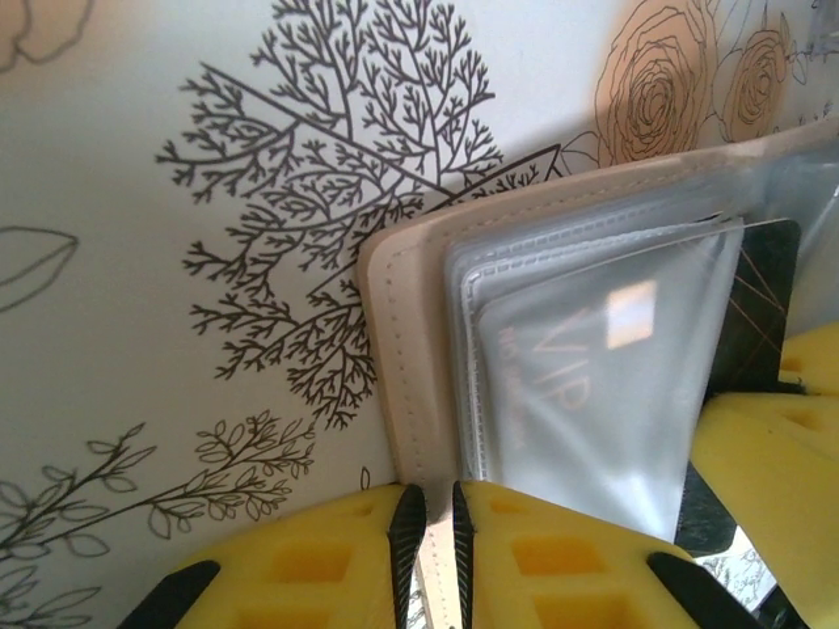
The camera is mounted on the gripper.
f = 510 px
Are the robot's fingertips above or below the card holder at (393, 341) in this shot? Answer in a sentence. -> In the shot, the robot's fingertips are below the card holder at (393, 341).
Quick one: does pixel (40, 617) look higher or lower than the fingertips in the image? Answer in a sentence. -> In the image, pixel (40, 617) appears lower than the fingertips.
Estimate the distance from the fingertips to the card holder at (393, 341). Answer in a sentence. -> The gap from the gripper tips to the card holder at (393, 341) is around 36 mm.
